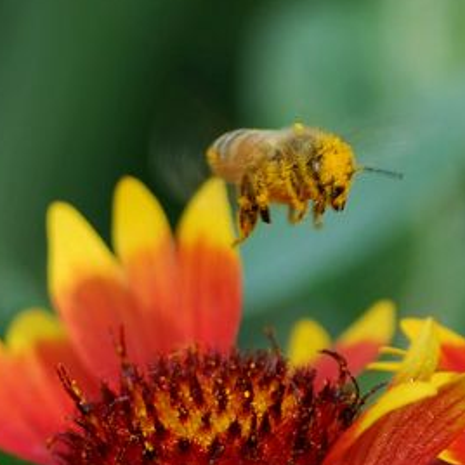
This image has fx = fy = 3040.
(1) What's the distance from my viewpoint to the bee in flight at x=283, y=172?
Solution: about 24.2 cm
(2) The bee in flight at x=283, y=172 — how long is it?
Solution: about 1.4 cm
